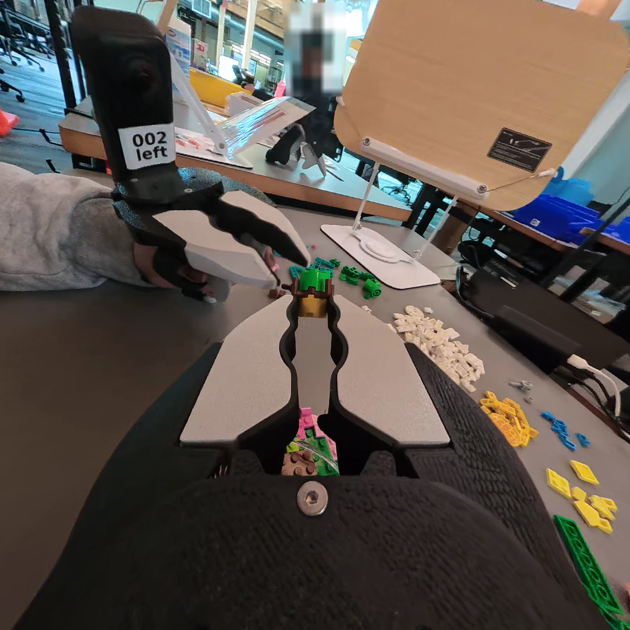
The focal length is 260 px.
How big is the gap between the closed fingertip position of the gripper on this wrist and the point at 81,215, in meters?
0.22

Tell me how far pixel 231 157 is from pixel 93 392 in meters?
0.50

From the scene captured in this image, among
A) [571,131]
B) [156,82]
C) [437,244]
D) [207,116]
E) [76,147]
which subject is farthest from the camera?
[437,244]

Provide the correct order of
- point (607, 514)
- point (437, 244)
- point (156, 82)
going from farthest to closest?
point (437, 244) > point (607, 514) > point (156, 82)

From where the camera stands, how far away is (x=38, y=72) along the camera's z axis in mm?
3814

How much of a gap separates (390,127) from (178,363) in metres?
0.46

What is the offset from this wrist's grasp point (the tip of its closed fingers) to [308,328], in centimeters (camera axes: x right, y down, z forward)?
(-0.6, 2.3, 14.1)

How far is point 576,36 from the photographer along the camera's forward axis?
33.7cm

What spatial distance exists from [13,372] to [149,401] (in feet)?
0.27

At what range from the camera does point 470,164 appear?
0.40 m

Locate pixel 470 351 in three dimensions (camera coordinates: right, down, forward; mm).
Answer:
(208, 48, 353)

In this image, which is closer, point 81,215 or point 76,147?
point 81,215

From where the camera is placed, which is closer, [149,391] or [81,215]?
[149,391]

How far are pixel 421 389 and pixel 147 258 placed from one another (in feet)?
0.78

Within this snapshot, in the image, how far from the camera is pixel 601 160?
274.9cm

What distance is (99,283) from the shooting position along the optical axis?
249 mm

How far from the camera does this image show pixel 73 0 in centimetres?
79.0

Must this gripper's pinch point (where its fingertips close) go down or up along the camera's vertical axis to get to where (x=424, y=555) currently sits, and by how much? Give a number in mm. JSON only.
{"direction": "down", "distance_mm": 47}

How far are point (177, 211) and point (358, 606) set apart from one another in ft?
0.66

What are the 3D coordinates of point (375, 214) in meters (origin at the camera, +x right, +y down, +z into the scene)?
(0.158, -0.264, 0.695)

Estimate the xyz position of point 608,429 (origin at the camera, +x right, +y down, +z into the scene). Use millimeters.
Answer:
(349, 136, 314)

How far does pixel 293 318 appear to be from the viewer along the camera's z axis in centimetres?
11.3

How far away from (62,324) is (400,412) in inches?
9.90

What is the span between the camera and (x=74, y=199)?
217 millimetres

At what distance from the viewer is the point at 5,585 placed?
106 millimetres

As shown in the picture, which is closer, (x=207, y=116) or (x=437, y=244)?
(x=207, y=116)

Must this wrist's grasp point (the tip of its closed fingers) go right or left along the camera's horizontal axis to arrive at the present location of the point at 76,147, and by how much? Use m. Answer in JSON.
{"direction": "left", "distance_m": 0.353}
